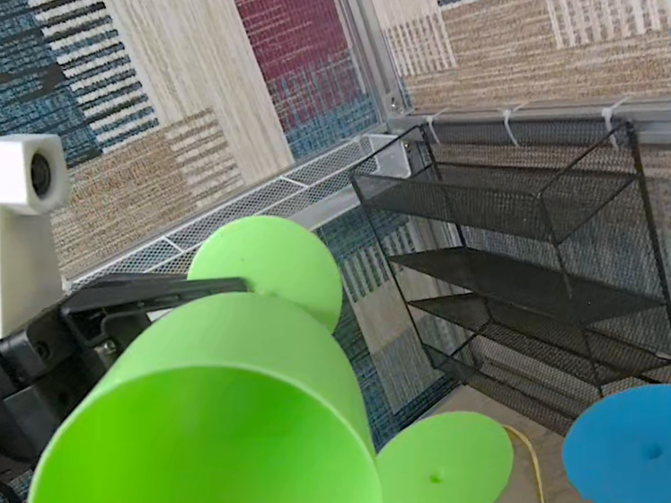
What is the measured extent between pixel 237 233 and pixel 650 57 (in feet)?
1.36

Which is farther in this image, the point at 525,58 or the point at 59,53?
the point at 59,53

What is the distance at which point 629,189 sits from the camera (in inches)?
22.40

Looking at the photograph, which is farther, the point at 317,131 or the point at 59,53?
the point at 317,131

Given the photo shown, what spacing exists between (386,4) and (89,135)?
0.39 m

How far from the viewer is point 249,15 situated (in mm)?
778

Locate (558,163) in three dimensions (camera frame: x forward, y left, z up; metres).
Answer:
(0.598, -0.227, 0.082)

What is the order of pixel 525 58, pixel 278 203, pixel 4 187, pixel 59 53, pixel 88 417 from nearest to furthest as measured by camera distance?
1. pixel 88 417
2. pixel 4 187
3. pixel 525 58
4. pixel 59 53
5. pixel 278 203

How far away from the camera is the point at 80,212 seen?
0.72 meters

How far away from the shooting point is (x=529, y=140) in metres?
0.62

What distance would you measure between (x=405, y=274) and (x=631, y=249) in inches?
14.79

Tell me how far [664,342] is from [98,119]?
2.152ft

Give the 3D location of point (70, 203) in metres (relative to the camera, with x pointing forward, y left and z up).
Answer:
(0.712, 0.288, 0.047)

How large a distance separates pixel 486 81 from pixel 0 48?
511 mm

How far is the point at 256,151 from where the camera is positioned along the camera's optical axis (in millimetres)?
804

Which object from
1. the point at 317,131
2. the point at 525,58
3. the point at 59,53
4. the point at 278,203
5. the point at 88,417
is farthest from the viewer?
the point at 317,131

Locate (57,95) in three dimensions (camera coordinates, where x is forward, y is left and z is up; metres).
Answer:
(0.694, 0.292, 0.153)

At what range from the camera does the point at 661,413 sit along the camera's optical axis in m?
0.26

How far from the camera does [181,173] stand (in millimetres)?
764

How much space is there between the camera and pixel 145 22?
72.5 cm

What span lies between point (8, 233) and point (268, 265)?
0.370 ft

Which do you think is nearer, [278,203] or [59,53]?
[59,53]

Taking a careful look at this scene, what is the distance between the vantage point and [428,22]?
0.74m
